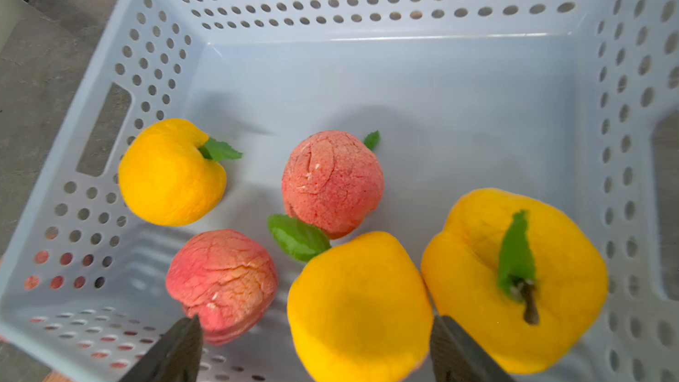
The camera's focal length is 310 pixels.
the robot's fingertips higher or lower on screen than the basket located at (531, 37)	lower
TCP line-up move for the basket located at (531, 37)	right: 14.4 cm; up: 6.1 cm
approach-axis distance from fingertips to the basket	15.7 cm
